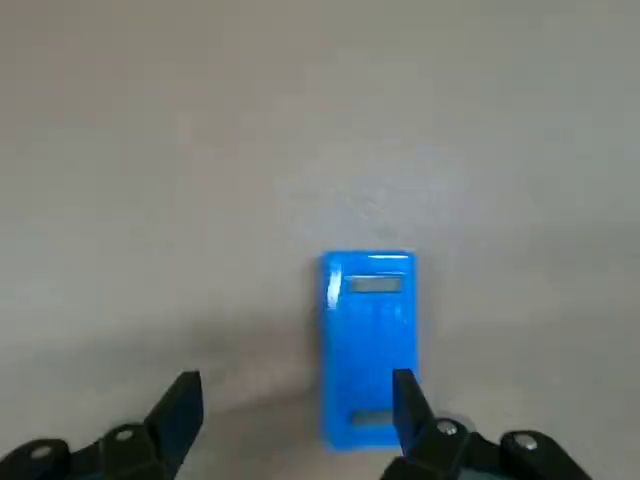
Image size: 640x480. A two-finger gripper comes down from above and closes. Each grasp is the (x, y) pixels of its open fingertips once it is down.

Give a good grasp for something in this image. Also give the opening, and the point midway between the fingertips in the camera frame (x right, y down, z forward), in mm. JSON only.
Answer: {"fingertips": [[304, 342], [424, 340]], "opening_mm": 77, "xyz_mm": [28, 64, 248]}

